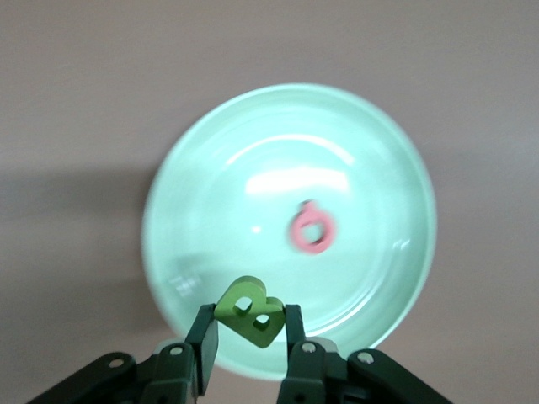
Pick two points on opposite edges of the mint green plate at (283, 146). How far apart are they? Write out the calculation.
Real size ≈ 19.5 cm
Opposite edges: (149, 196), (435, 235)
Apparent size = sqrt((435 - 149)^2 + (235 - 196)^2) = 289 px
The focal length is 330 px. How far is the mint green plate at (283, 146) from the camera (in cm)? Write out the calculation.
Depth = focal length * real size / apparent size = 330 * 19.5 / 289 = 22.3 cm
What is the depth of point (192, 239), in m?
0.215
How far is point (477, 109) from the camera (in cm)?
26.0
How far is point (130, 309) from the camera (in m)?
0.218
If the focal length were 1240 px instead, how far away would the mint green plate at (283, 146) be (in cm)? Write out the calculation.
Depth = focal length * real size / apparent size = 1240 * 19.5 / 289 = 83.7 cm
